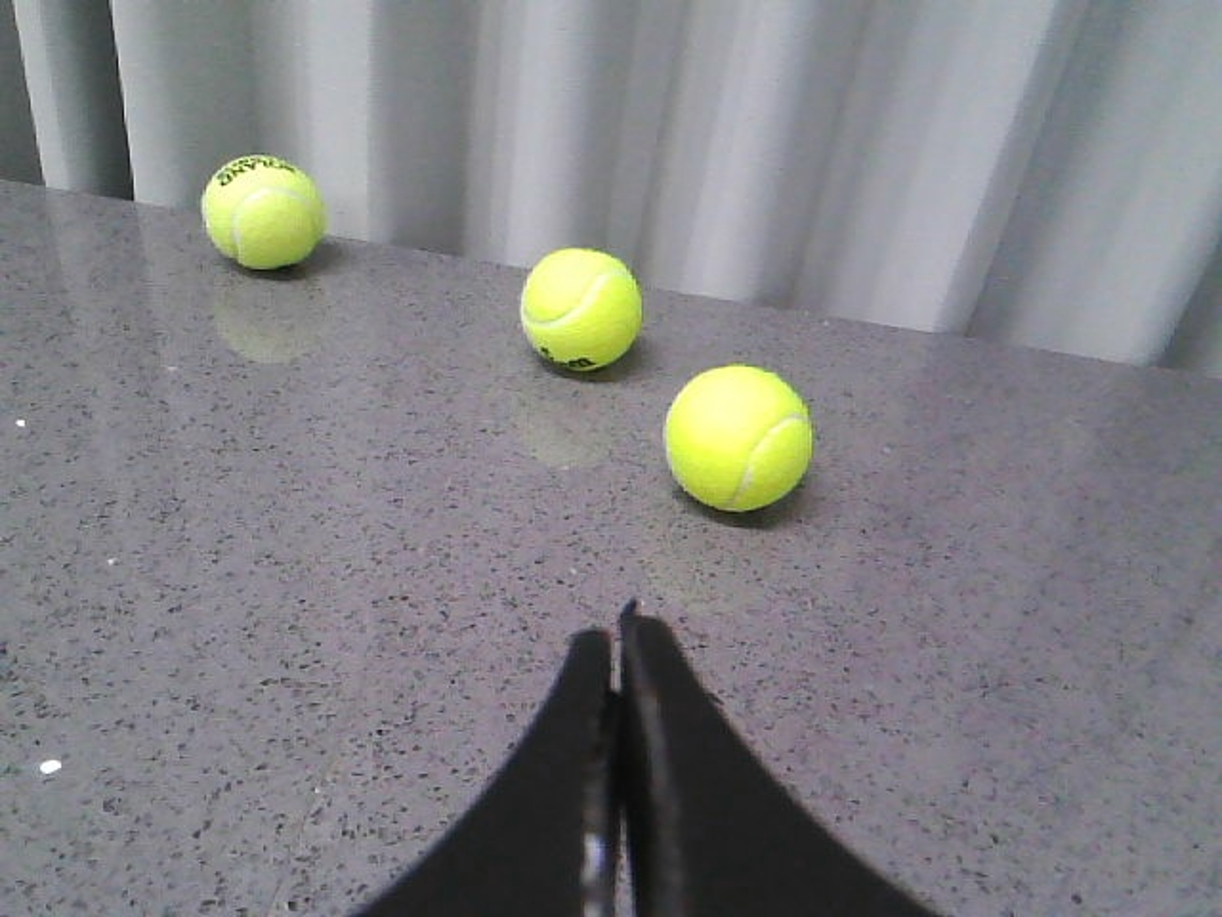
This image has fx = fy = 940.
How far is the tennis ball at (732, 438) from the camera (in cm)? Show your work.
Actual size ~ 6.6 cm
Edges: (665, 438), (814, 438)
Apparent size = 814 - 665 = 149 px
Distance = focal length * actual size / apparent size = 940 * 6.6 / 149 = 41.6 cm
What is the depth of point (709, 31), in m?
0.576
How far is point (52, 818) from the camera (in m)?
0.268
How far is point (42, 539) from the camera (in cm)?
36.1
